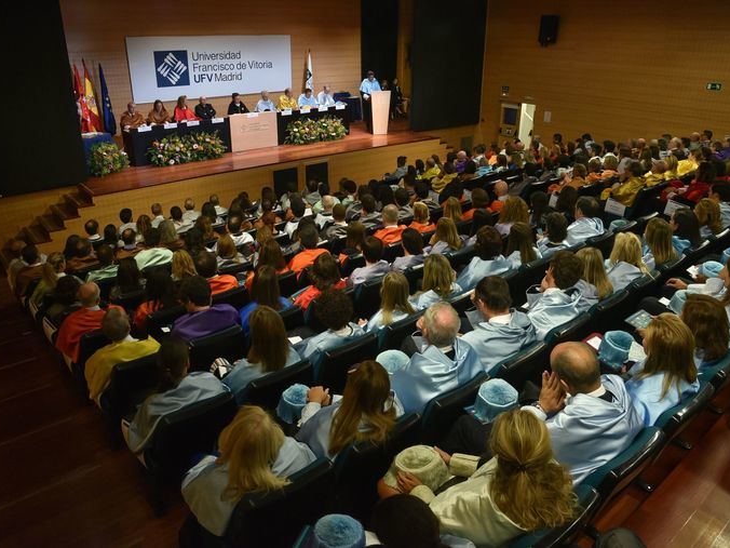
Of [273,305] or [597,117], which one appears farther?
[597,117]

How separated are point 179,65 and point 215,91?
0.93 m

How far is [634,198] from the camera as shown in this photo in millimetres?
7067

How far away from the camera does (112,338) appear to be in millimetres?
3660

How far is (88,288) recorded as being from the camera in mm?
4196

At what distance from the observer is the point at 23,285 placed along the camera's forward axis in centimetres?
563

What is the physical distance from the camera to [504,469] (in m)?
1.95

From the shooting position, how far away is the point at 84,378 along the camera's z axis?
13.4ft

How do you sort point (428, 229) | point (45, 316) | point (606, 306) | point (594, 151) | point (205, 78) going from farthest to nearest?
point (205, 78) > point (594, 151) > point (428, 229) > point (45, 316) > point (606, 306)

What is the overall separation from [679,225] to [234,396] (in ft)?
13.9

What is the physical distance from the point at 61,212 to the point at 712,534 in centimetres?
902

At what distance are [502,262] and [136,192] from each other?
6449 mm

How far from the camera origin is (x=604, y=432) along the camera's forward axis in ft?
7.98

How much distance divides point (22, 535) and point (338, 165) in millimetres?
8969

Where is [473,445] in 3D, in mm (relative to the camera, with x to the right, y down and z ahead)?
(533, 843, 2692)

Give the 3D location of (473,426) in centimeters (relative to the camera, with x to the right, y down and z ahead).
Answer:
(55, 77, 276)

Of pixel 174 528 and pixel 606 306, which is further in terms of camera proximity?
pixel 606 306

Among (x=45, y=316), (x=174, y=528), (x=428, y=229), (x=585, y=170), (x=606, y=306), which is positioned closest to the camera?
(x=174, y=528)

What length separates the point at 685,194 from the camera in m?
6.80

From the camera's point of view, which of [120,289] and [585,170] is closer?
[120,289]

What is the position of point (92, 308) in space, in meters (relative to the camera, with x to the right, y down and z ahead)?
(-2.10, 0.27, 4.23)

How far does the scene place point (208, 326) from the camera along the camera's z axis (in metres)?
3.99

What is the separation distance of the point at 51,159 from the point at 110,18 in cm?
388
